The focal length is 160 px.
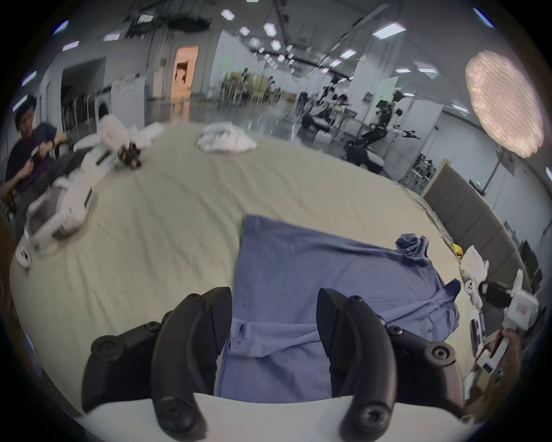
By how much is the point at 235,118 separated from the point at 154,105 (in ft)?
11.16

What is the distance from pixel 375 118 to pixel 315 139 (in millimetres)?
1282

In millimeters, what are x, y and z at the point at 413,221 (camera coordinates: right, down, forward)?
(648, -1, 590)

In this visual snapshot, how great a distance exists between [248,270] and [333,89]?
4099 mm

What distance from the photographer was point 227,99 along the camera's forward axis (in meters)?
4.45

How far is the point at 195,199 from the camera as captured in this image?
13.67 inches

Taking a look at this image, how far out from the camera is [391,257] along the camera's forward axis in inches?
14.67

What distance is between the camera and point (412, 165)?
194.8 centimetres

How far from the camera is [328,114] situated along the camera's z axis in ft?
10.61

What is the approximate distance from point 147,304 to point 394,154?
369.1 centimetres

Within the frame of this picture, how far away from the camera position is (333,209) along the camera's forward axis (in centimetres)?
45.8

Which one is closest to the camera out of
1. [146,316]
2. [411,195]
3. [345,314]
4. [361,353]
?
[361,353]

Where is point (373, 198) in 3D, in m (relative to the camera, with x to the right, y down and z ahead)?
(0.401, -0.094, 0.597)

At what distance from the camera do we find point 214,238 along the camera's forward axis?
0.29 m

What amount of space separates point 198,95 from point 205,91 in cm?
33.0

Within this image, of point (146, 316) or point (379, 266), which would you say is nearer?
point (146, 316)

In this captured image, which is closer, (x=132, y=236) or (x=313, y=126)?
(x=132, y=236)

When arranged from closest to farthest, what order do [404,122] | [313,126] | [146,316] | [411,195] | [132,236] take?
1. [146,316]
2. [132,236]
3. [411,195]
4. [404,122]
5. [313,126]

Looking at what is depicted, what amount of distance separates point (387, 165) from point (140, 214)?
3.69 meters

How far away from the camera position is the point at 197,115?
108.23 inches

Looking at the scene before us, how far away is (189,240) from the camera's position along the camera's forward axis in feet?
0.89

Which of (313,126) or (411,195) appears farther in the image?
(313,126)

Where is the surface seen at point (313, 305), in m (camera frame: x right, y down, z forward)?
(0.062, 0.141, 0.247)
